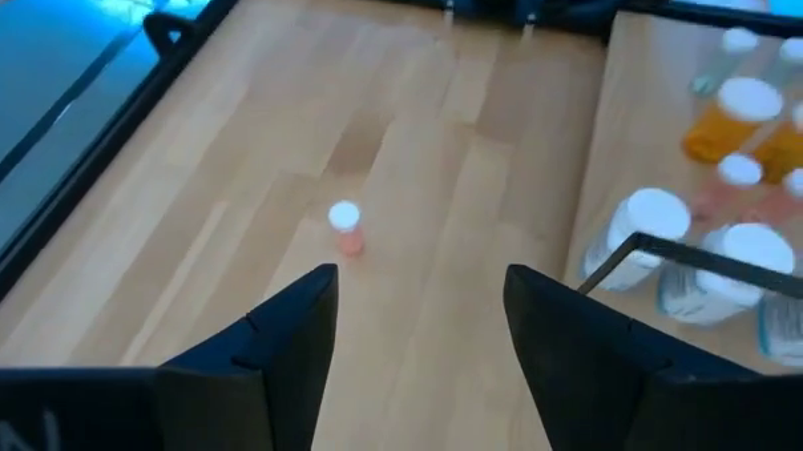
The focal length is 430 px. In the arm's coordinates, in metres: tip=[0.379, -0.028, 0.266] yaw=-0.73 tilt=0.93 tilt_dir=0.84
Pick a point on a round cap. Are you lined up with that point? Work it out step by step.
Round cap: at (739, 169)
Spot straight below the gripper: (397, 432)
Error right in the picture: about 0.260 m
Error up in the picture: about 0.161 m
Picture right, in the arm's axes = (cos(yaw), sin(yaw)) = (cos(-0.73), sin(-0.73)) = (0.745, -0.667)
Picture up, in the arm's axes = (-sin(yaw), cos(yaw)) = (0.667, 0.745)
Move = error right * picture right + error up * picture up = 0.260 * (0.745, -0.667) + 0.161 * (0.667, 0.745) = (0.301, -0.053) m
New position = tip + move = (0.379, -0.028) + (0.301, -0.053) = (0.680, -0.081) m
Length of the move = sqrt(0.301^2 + (-0.053)^2) = 0.306 m
Lined up (within 0.02 m)? 0.306 >= 0.02, so no
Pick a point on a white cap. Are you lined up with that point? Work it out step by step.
White cap: at (747, 97)
Spot straight below the gripper: (397, 432)
Error right in the picture: about 0.291 m
Error up in the picture: about 0.228 m
Picture right, in the arm's axes = (cos(yaw), sin(yaw)) = (cos(-0.73), sin(-0.73)) = (0.745, -0.667)
Picture up, in the arm's axes = (-sin(yaw), cos(yaw)) = (0.667, 0.745)
Move = error right * picture right + error up * picture up = 0.291 * (0.745, -0.667) + 0.228 * (0.667, 0.745) = (0.369, -0.024) m
New position = tip + move = (0.379, -0.028) + (0.369, -0.024) = (0.748, -0.052) m
Length of the move = sqrt(0.369^2 + (-0.024)^2) = 0.370 m
Lined up (within 0.02 m)? 0.370 >= 0.02, so no
